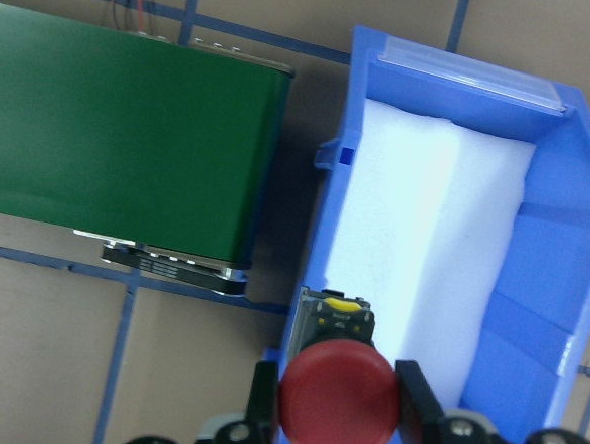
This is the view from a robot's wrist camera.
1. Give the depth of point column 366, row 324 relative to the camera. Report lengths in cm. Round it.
~18 centimetres
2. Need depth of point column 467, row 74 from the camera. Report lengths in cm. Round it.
~37 centimetres
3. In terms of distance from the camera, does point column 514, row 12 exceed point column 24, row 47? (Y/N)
Y
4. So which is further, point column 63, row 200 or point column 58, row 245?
point column 58, row 245
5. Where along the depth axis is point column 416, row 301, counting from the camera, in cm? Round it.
~42 centimetres
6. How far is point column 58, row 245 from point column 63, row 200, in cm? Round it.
~9 centimetres
